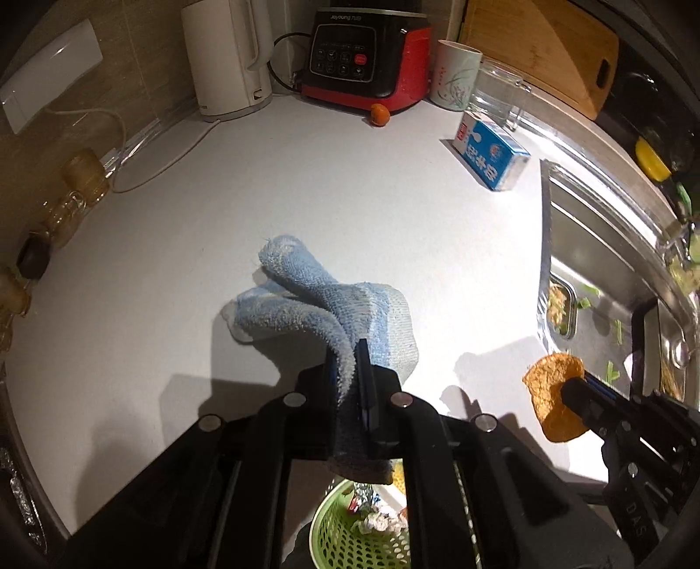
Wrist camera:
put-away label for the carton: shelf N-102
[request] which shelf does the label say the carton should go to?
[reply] the carton should go to shelf N-102.
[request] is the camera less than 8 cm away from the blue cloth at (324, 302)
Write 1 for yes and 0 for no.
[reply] 0
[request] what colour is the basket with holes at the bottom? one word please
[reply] green
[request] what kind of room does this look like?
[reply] a kitchen
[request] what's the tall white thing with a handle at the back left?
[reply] an electric kettle
